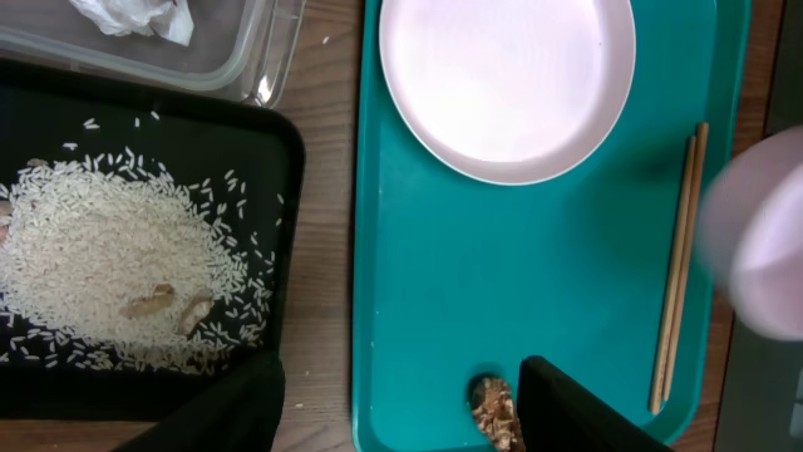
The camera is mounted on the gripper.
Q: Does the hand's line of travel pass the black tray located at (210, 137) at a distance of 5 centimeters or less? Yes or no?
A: no
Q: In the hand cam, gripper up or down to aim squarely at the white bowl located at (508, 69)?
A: I'd say up.
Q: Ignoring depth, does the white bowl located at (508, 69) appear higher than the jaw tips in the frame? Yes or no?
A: Yes.
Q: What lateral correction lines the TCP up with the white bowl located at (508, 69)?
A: About 7.7 centimeters to the right.
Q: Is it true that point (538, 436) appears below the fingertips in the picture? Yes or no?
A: Yes.
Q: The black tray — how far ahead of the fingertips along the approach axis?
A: About 18.3 centimeters.
